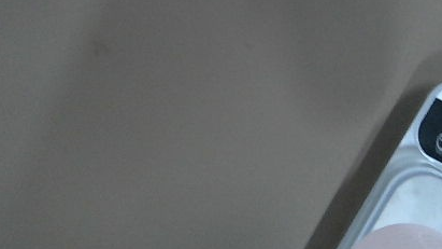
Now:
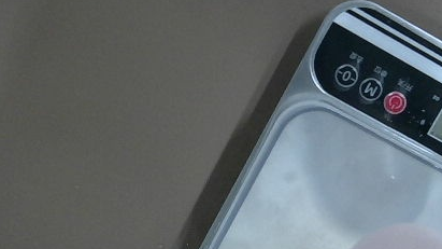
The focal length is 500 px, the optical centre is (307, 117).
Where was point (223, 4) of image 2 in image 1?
[336, 78]
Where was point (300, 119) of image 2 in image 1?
[409, 182]
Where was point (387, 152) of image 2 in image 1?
out of view
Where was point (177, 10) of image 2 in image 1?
[297, 83]
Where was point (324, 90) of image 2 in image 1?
[427, 154]
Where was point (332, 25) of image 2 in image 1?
[435, 100]
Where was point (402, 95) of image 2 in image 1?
out of view
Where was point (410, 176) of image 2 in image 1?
out of view
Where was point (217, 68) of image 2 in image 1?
[330, 131]
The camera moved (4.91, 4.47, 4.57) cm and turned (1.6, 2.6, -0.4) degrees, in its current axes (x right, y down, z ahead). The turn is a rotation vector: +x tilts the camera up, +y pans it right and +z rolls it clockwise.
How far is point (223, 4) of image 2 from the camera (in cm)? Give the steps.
Match in image 1: (336, 78)
Lens distortion: small
Corrected for the turn = (336, 78) rotated by (-1.6, -2.6, 0.4) degrees = (313, 92)
Parallax in x = 313 - 223 = 90 px
Pixels from centre = 313 - 307 = 6 px
Depth = (focal length · move right - pixels from centre · move ahead) / parallax = (500 · 4.91 - 6 · 4.57) / 90 = (2455 - 27.42) / 90 = 2427.58 / 90 = 27.0 cm
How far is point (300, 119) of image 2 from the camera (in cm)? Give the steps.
Match in image 1: (409, 182)
Lens distortion: small
Corrected for the turn = (409, 182) rotated by (-1.6, -2.6, 0.4) degrees = (385, 196)
Parallax in x = 385 - 300 = 85 px
Pixels from centre = 385 - 307 = 78 px
Depth = (focal length · move right - pixels from centre · move ahead) / parallax = (500 · 4.91 - 78 · 4.57) / 85 = (2455 - 356.46) / 85 = 2098.54 / 85 = 24.7 cm
